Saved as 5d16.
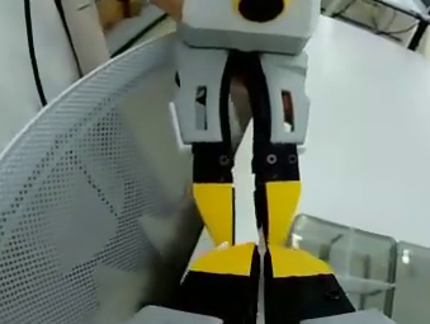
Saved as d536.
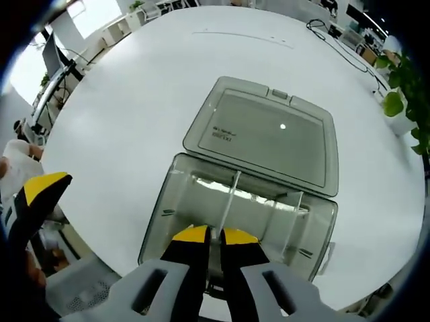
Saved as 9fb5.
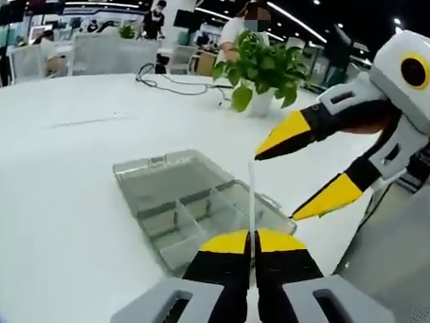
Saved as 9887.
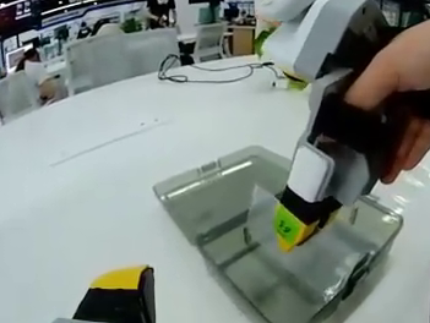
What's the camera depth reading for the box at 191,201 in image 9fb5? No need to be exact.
26 cm

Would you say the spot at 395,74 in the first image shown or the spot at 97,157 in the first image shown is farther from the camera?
the spot at 395,74 in the first image shown

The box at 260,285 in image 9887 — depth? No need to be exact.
21 cm

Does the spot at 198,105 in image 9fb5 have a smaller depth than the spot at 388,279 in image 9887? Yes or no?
no

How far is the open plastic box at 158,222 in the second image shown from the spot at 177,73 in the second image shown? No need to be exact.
24 cm

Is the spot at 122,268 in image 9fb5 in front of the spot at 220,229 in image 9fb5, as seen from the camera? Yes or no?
yes

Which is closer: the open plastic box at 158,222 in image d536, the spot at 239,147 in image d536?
the open plastic box at 158,222 in image d536

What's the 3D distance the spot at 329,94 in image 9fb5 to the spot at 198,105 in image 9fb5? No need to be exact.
61 cm

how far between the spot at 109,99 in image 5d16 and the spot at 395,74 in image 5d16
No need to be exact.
58 cm

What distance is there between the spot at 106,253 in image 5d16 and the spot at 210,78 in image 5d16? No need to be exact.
18 cm

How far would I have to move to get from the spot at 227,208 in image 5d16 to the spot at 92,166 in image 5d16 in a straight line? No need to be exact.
13 cm

